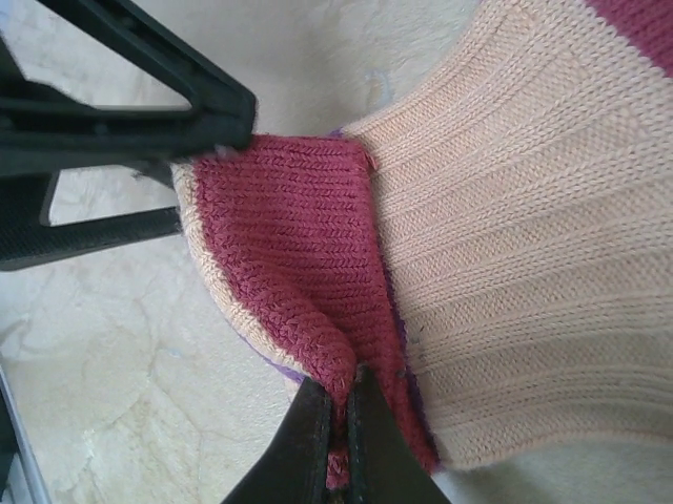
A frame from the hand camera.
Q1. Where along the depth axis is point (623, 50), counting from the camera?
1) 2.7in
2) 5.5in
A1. 1

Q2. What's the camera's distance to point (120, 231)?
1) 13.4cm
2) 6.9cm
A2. 1

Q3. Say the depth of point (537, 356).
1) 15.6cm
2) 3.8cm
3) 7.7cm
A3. 3

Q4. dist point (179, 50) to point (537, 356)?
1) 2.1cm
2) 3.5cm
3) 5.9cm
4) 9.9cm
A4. 4

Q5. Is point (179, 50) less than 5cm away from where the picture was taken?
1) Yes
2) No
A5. 2

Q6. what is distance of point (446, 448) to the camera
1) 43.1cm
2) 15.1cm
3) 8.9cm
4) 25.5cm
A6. 3

